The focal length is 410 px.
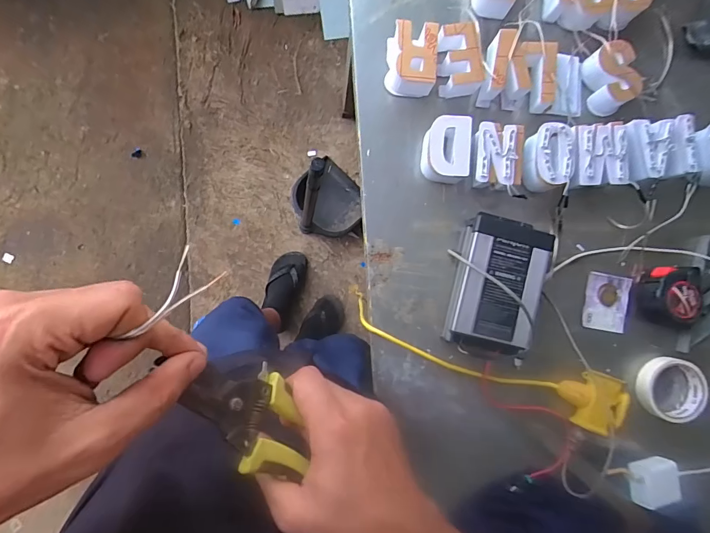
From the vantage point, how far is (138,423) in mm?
179

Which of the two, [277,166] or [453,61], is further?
[277,166]

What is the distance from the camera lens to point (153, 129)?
4.416 ft

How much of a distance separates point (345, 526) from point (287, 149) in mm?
1296

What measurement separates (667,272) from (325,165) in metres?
1.02

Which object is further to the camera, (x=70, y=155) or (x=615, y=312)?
(x=70, y=155)

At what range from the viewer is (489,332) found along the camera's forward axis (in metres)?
0.56

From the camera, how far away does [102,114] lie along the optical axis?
52.84 inches

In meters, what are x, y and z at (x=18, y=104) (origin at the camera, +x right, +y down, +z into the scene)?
(-1.106, -0.532, 1.337)

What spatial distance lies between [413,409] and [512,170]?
0.37 metres

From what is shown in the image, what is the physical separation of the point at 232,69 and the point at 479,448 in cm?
138.0

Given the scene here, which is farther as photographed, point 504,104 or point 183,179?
point 183,179

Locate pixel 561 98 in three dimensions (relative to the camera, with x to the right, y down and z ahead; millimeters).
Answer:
(302, -247, 596)

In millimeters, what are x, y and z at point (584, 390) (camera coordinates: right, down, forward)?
(333, 180, 589)

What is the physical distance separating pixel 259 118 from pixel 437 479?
1.22 meters

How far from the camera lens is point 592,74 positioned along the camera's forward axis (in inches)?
24.06

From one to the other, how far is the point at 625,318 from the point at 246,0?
1.49 metres

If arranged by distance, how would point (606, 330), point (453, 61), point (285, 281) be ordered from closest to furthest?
point (453, 61)
point (606, 330)
point (285, 281)

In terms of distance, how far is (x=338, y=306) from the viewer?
1328 millimetres

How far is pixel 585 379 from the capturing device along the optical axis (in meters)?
0.60

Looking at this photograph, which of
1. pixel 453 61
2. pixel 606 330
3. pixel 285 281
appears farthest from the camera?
pixel 285 281

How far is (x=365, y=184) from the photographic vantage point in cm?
59.5

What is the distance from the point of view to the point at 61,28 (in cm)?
131.1
